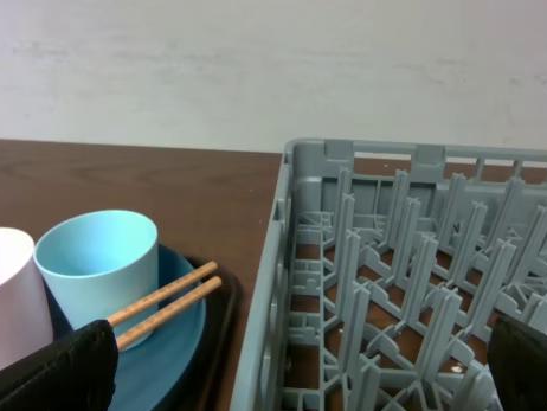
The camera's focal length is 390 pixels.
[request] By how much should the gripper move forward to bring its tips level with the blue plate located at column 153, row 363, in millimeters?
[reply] 130 millimeters
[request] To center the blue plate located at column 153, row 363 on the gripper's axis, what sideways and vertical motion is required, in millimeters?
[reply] Left: 101 millimeters, down: 140 millimeters
